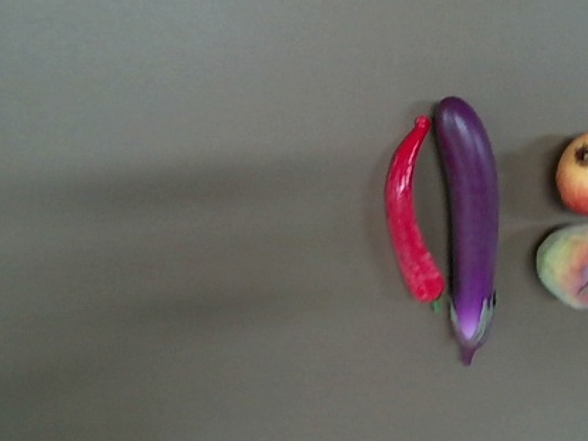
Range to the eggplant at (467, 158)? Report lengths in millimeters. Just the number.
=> 445
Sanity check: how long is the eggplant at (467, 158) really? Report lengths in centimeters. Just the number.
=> 22
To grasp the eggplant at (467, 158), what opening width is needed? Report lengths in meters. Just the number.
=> 0.04
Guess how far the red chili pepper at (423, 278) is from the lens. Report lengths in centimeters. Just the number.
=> 48
